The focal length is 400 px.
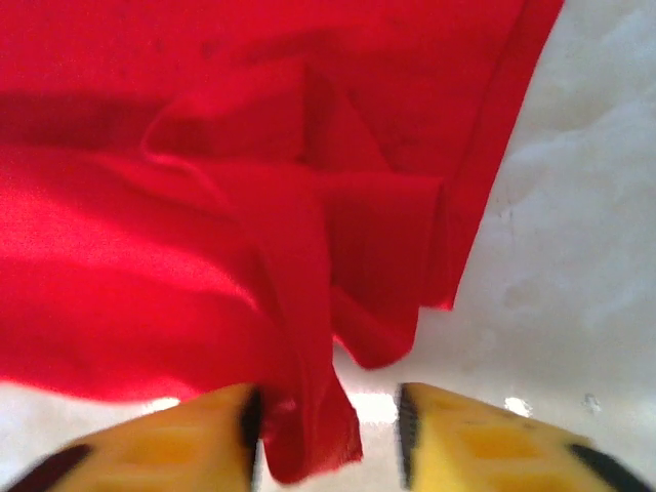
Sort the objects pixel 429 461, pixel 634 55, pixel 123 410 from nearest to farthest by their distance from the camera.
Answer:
1. pixel 429 461
2. pixel 634 55
3. pixel 123 410

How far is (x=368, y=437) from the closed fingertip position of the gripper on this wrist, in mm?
34

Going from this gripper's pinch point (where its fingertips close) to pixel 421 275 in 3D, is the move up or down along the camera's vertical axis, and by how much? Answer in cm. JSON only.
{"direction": "up", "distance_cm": 2.9}

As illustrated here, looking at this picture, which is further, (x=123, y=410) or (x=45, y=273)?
(x=123, y=410)

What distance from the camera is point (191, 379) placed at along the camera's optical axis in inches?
4.18

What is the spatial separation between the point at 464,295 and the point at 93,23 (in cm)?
13.1

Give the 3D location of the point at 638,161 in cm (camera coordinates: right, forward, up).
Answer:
(7.8, 10.1, 2.2)

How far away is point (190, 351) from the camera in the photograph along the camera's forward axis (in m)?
0.107

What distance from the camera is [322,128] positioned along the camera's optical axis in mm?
106

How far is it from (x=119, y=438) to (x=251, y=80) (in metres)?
0.083

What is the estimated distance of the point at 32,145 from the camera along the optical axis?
122 mm

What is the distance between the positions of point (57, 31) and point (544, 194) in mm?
145

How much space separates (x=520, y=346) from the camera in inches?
4.33

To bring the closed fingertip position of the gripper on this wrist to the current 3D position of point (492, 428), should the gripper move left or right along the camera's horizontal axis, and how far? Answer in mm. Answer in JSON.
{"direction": "right", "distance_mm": 28}

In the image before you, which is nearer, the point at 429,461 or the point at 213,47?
the point at 429,461

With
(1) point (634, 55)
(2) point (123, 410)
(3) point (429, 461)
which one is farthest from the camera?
(2) point (123, 410)

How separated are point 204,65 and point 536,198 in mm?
97

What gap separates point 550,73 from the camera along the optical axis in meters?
0.101

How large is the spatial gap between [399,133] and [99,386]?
0.352 ft

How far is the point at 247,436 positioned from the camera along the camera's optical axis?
8.2 centimetres

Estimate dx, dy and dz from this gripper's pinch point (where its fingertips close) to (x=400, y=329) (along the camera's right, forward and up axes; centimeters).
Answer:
(1.8, 1.2, 1.5)

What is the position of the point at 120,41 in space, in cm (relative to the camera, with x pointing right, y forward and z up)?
(-6.0, 11.4, 6.0)

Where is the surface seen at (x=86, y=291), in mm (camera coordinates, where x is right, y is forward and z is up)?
(-66, 109, -11)

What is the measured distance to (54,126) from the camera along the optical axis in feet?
0.393

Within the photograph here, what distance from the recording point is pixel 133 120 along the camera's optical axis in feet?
0.382
